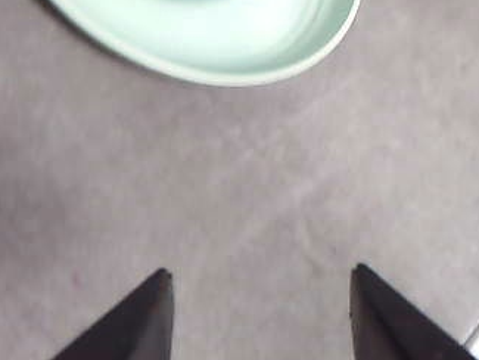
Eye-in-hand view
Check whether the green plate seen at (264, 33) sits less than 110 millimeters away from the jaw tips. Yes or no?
No
